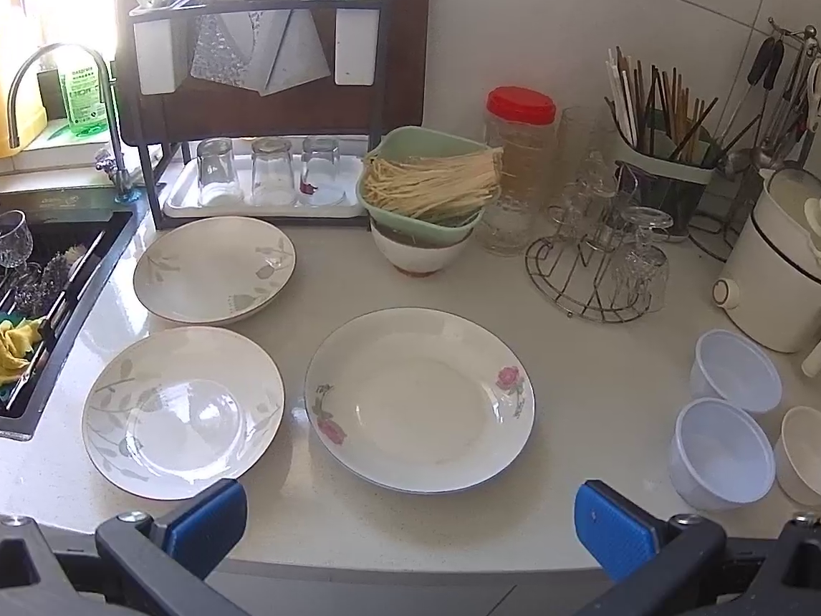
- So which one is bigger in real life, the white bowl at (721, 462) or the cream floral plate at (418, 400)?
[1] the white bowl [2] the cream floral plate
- 2
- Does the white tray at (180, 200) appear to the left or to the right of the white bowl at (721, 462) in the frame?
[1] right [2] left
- 2
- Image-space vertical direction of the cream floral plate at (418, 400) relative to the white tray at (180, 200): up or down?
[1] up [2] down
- 2
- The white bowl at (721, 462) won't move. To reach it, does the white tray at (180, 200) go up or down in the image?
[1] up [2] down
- 2
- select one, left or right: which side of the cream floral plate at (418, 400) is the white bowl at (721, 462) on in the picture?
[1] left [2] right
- 2
